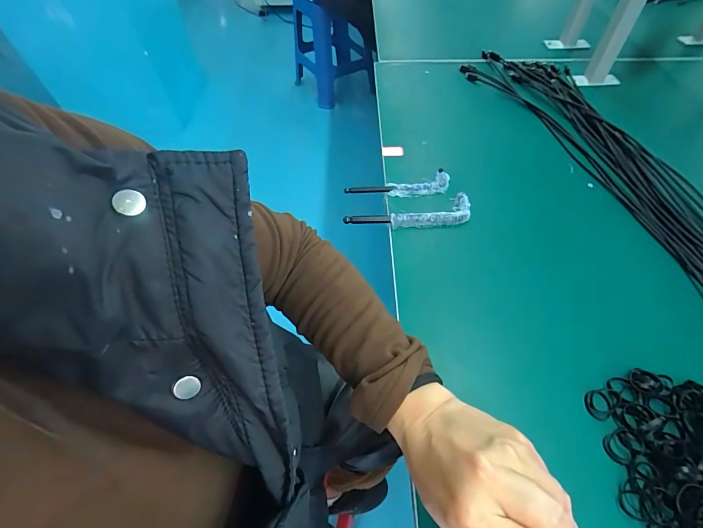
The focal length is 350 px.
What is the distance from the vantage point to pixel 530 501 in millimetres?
173

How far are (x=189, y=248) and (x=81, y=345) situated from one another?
0.049 metres

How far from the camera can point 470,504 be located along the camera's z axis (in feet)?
0.574

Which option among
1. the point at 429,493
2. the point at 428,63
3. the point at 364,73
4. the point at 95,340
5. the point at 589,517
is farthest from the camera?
the point at 364,73

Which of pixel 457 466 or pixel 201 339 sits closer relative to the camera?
pixel 201 339

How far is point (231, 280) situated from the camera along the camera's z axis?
0.147 meters

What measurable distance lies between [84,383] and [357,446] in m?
0.438

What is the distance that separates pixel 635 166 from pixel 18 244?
0.692m

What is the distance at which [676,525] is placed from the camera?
10.26 inches

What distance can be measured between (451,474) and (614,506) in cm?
36.8

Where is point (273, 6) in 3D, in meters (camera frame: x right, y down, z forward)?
(-0.491, -1.649, 2.261)

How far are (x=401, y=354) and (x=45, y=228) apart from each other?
0.687 ft

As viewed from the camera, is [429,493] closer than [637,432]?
Yes

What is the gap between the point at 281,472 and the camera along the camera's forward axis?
0.192m

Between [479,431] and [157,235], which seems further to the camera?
[479,431]

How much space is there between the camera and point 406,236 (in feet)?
1.596

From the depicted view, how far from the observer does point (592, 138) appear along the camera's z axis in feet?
1.863

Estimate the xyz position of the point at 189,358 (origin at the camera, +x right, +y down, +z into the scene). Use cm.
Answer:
(-6.8, 4.0, 15.2)

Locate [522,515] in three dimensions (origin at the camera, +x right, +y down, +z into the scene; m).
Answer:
(0.088, 0.130, 0.173)

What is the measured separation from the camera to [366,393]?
249 millimetres

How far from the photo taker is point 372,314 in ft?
0.937

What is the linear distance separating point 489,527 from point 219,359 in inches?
6.19

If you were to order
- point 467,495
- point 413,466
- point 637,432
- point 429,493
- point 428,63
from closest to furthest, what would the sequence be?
1. point 467,495
2. point 429,493
3. point 413,466
4. point 637,432
5. point 428,63
